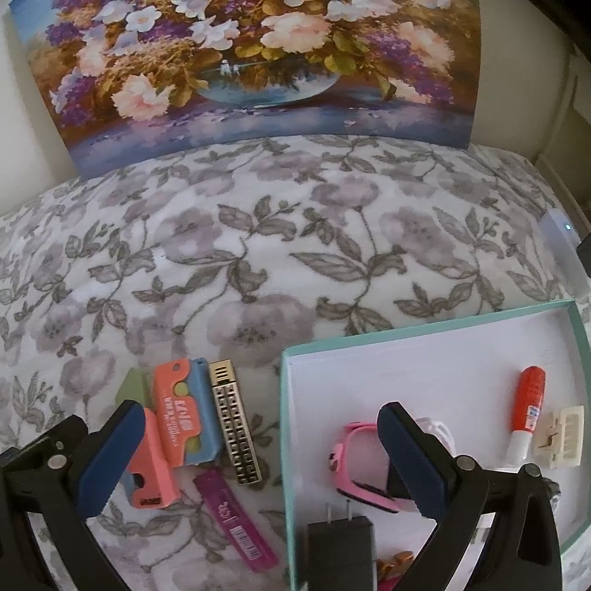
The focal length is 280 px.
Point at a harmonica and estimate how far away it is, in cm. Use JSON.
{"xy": [236, 423], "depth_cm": 16.1}
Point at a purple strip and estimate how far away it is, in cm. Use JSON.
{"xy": [236, 523], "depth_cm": 14.2}
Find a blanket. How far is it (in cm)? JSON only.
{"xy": [208, 255], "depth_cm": 23.6}
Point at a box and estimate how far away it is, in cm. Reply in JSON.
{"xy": [427, 364], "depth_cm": 16.8}
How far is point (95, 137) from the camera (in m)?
0.289
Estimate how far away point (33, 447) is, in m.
0.088
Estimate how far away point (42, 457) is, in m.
0.088
